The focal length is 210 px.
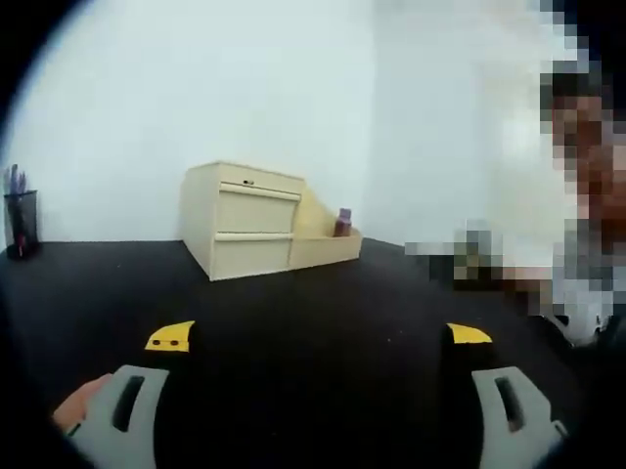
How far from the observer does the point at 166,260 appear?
253 millimetres

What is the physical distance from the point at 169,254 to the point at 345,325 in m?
0.292

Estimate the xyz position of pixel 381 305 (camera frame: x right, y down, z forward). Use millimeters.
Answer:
(84, 92, 250)

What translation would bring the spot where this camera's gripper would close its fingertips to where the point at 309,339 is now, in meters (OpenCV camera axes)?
(-0.004, 0.040, 0.038)

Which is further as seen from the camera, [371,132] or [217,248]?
[371,132]

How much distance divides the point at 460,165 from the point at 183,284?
873mm

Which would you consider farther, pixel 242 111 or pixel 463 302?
pixel 242 111

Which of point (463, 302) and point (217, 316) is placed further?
point (463, 302)

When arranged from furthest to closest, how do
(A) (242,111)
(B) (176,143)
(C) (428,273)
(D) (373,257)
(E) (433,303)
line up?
(D) (373,257) → (C) (428,273) → (A) (242,111) → (B) (176,143) → (E) (433,303)

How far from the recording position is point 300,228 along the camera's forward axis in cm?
40.4

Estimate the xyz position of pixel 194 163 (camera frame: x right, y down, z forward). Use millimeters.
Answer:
(-249, -144, 348)

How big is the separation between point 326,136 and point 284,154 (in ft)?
0.622

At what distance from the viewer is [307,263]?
1.167 ft

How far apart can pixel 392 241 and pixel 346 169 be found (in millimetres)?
346

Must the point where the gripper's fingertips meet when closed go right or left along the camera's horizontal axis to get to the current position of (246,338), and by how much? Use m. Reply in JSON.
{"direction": "left", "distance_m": 0.055}

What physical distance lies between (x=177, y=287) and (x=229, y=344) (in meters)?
0.110

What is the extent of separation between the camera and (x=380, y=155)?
2.695 ft

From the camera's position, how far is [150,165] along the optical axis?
0.277 m

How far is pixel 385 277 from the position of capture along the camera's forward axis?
0.374 meters

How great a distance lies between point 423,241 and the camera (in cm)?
73.9

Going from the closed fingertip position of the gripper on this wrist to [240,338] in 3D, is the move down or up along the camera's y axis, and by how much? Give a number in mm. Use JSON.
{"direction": "down", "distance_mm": 33}

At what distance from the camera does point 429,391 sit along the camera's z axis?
0.102 meters

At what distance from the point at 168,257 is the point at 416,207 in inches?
31.63

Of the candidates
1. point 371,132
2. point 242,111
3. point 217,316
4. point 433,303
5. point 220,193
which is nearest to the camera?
point 217,316

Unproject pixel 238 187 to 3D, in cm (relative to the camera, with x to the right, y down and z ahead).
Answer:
(-9.4, -5.7, 23.0)

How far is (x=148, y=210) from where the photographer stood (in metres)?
0.297

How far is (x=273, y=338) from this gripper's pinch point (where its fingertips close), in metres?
0.058
